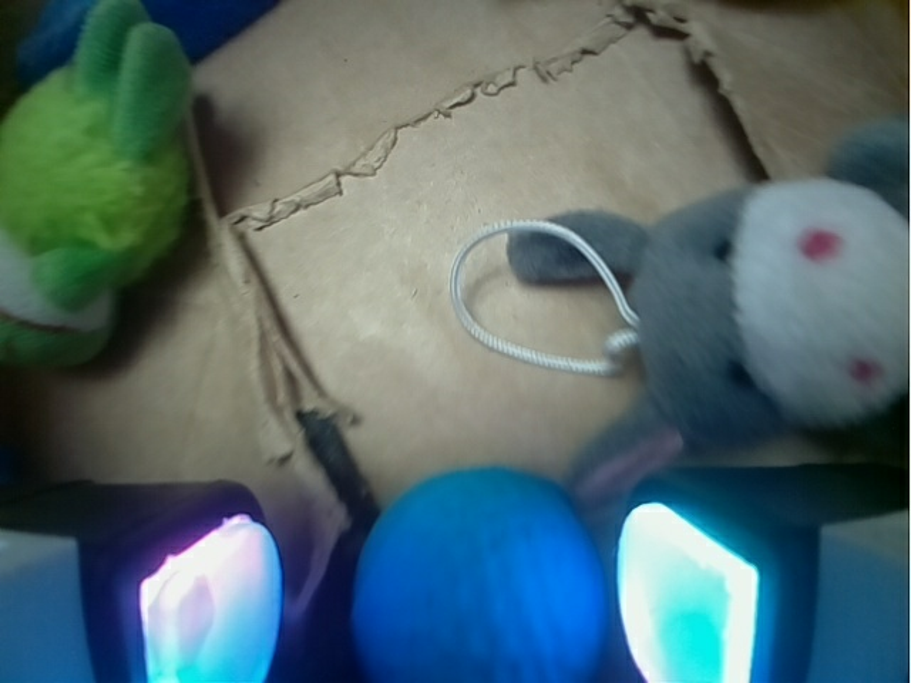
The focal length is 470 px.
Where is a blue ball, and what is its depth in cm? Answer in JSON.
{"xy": [478, 576], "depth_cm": 6.3}
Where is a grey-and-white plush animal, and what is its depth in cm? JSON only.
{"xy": [775, 320], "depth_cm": 5.5}
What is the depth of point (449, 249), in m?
0.10
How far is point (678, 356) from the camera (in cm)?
6.8
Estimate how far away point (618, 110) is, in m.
0.10
